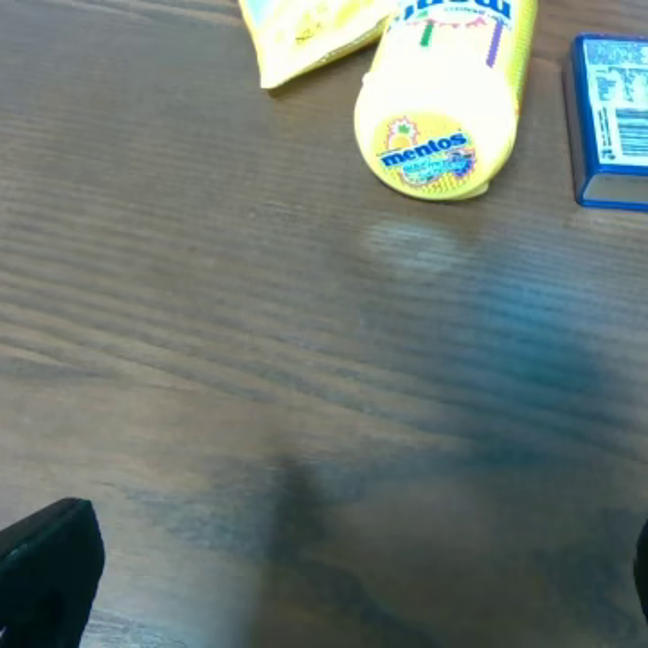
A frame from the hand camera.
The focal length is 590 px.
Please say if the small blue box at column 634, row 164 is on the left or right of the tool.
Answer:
right
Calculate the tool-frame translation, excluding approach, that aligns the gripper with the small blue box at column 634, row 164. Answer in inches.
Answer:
right 3.9 / up 1.3
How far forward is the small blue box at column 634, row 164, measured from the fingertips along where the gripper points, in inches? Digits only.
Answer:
5.7
